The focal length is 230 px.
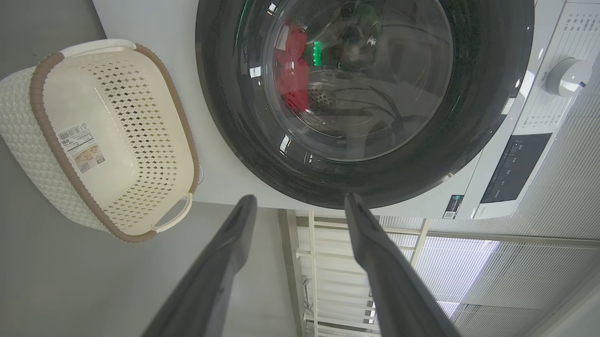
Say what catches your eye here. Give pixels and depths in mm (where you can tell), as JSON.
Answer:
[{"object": "white knob", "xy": [567, 77]}, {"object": "dark panel", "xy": [513, 166], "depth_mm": 420}]

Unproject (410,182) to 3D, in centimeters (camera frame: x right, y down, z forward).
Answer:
(19.8, 0.3, 41.0)

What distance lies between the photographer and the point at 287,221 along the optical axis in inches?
66.22

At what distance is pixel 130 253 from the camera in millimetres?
519

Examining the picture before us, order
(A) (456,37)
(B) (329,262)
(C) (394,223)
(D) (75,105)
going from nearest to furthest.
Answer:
(A) (456,37)
(D) (75,105)
(C) (394,223)
(B) (329,262)

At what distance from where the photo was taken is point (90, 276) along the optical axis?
0.43 m

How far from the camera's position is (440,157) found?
383 millimetres

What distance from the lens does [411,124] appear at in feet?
1.28

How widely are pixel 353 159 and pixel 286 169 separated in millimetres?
131

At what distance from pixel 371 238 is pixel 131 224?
466 mm

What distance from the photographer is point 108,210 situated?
0.43 metres

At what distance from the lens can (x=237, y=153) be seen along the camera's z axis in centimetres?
44.1

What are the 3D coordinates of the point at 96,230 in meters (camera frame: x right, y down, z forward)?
(-0.411, 0.099, 0.441)

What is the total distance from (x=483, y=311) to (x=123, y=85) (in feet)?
9.37

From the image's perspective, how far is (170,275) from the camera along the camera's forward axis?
65.1 cm

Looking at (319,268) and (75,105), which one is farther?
(319,268)

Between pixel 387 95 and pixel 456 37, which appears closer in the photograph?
pixel 456 37

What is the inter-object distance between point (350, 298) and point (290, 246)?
2.817 ft
